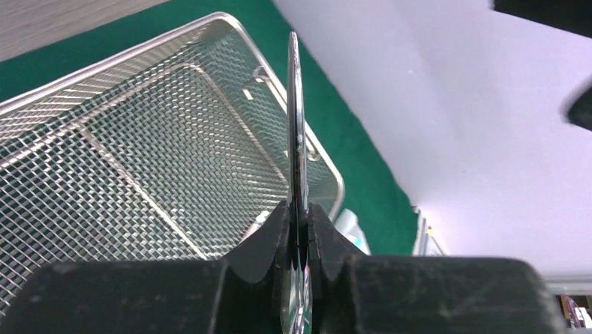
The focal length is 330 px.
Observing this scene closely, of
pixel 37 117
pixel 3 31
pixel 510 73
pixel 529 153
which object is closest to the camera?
pixel 37 117

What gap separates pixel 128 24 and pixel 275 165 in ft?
0.710

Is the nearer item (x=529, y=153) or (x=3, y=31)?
(x=3, y=31)

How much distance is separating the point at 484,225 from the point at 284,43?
584 mm

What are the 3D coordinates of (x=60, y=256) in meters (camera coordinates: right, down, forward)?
(-0.167, 0.064, 0.231)

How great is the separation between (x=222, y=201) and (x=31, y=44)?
0.664ft

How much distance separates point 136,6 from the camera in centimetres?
32.5

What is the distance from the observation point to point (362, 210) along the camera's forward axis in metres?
0.552

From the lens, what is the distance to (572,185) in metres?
0.578

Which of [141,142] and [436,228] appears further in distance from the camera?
[436,228]

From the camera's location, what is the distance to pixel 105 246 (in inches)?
9.90

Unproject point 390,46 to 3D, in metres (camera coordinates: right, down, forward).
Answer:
(0.157, -0.200, 0.534)

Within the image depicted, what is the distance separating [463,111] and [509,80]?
84 mm

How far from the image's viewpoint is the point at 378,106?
616mm

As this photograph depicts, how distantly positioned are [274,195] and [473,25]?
38.5 centimetres

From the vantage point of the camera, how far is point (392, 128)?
2.088 ft

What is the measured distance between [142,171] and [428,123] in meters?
0.502

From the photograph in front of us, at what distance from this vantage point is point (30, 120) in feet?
0.706

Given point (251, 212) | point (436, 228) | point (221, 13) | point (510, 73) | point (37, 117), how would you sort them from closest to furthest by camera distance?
point (37, 117), point (221, 13), point (251, 212), point (510, 73), point (436, 228)

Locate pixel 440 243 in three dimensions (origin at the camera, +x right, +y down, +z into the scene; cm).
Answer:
(35.2, 18.8, 78.1)

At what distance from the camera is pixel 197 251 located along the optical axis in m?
0.308

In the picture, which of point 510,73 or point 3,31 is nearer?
point 3,31

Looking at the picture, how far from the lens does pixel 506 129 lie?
55.6 centimetres
